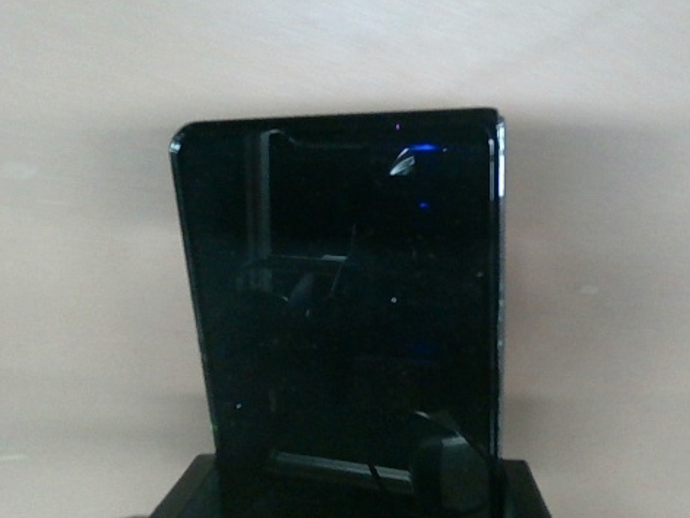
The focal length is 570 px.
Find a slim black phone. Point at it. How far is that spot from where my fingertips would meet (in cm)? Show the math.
Where the fingertips would meet: at (367, 480), depth ≈ 16.4 cm
Slim black phone: at (344, 234), depth ≈ 12.3 cm
Ahead = object depth - fingertip depth = 12.3 - 16.4 = -4.1 cm
Right of the fingertips ≈ -0.2 cm
Down from the fingertips ≈ -6.8 cm
Total distance = sqrt(ahead^2 + right^2 + down^2) = sqrt((-4.1)^2 + (-0.2)^2 + (-6.8)^2) = 7.9 cm
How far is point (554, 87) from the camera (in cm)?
15.3
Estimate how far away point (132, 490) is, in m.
0.198
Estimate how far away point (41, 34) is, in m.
0.152
